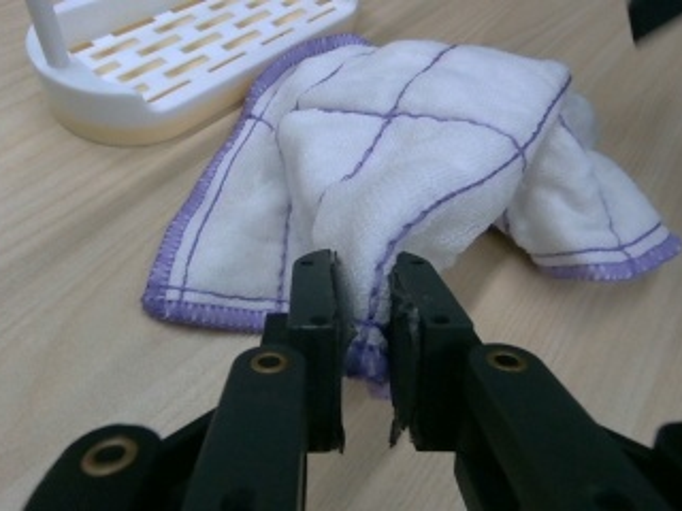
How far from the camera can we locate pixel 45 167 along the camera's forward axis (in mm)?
166

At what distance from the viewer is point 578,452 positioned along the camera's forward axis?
52 millimetres

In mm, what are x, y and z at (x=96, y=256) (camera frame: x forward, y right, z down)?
(151, -82, 0)

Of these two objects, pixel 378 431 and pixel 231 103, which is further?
pixel 231 103

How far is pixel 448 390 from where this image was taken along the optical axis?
0.074 metres

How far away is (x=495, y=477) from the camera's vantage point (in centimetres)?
6.5

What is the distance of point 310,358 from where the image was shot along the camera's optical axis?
7.4 centimetres

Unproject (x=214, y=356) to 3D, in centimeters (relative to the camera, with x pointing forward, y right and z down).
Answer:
(14.1, -3.9, 3.1)

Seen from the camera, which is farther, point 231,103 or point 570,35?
point 570,35

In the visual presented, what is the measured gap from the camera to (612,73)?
275mm

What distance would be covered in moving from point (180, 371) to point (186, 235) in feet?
0.152

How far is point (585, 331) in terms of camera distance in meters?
0.173

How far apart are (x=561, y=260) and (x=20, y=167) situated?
202 mm

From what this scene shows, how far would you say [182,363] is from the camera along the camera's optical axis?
138mm

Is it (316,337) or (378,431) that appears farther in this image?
(378,431)

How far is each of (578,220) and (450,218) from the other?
0.084 metres

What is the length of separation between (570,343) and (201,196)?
143mm

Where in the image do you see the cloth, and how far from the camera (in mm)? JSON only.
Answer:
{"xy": [401, 147], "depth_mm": 123}
